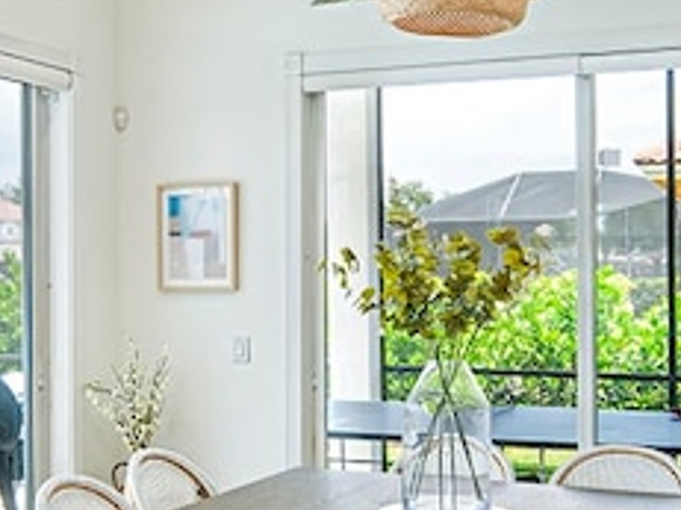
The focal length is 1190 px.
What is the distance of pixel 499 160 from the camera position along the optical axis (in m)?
5.14

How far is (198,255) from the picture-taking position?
556 centimetres

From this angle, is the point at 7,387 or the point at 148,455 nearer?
the point at 148,455

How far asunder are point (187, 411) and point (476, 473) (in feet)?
9.10

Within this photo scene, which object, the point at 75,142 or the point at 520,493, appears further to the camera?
the point at 75,142

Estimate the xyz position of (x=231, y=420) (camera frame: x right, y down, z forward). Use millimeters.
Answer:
(-506, 767, 5466)

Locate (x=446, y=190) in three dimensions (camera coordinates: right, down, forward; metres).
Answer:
(0.46, -0.28, 5.23)

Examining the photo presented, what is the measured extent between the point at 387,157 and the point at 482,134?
1.46 feet

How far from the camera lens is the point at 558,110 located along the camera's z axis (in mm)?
5066

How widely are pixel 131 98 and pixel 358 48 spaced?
1178 mm

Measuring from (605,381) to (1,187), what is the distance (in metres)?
2.67

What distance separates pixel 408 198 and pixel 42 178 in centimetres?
162

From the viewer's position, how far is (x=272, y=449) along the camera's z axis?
5.38 metres

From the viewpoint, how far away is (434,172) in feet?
17.2

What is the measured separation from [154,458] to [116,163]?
2.37m

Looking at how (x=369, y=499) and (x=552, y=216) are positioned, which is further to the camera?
(x=552, y=216)

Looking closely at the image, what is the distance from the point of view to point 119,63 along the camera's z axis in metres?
5.76

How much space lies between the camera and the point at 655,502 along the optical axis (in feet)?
11.3

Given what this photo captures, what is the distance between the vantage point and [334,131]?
547cm

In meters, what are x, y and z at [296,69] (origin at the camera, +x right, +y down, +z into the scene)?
(-0.20, -0.82, 5.39)

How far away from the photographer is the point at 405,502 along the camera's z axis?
304 cm
